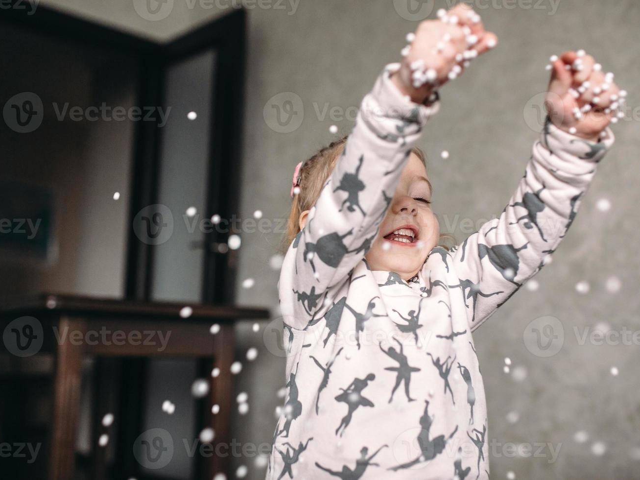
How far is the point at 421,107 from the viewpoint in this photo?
63cm

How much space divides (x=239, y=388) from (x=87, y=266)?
1.75 m

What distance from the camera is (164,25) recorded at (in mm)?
3043

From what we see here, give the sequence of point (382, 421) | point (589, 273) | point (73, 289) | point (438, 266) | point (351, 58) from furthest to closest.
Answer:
point (73, 289) > point (351, 58) > point (589, 273) > point (438, 266) > point (382, 421)

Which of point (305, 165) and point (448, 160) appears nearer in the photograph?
point (305, 165)

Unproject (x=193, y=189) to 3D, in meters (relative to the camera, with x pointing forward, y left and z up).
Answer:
(2.77, 0.58, 0.23)

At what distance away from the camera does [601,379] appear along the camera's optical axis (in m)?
1.49

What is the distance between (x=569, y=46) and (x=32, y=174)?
3624mm

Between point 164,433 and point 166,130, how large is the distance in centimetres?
144

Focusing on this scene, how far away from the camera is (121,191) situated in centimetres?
331

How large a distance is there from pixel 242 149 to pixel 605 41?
1.51 m

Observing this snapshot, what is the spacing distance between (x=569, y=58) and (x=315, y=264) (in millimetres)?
371

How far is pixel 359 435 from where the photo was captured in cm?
72

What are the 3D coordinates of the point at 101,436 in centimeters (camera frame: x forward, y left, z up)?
(220, 79, -71)

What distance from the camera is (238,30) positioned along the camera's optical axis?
8.33 ft

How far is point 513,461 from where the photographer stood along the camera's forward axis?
64.1 inches

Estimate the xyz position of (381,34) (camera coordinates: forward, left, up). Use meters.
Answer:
(2.16, -0.22, 0.73)

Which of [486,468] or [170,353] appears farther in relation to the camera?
[170,353]

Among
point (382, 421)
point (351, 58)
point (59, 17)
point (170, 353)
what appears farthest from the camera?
point (59, 17)

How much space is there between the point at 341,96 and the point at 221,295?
3.07 ft

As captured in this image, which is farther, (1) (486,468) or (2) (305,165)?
(2) (305,165)

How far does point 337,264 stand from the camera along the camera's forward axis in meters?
0.72

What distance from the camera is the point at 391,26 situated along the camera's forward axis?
6.99ft
